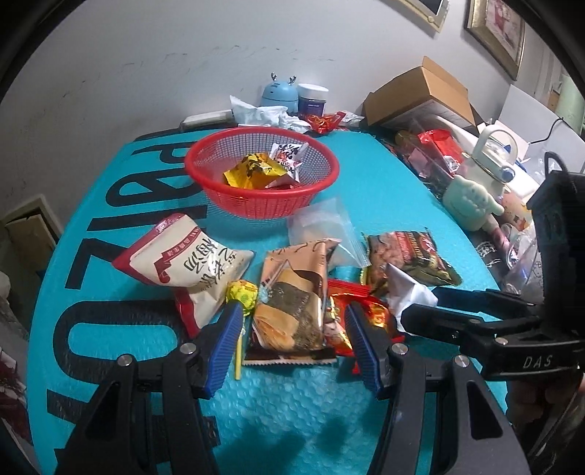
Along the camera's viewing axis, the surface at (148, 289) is 174 millimetres out.
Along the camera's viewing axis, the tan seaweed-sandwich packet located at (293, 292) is 156 millimetres out.
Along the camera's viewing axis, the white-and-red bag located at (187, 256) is 141 millimetres out.
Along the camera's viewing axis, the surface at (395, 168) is 378 millimetres out.
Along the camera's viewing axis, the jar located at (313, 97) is 433 millimetres out.
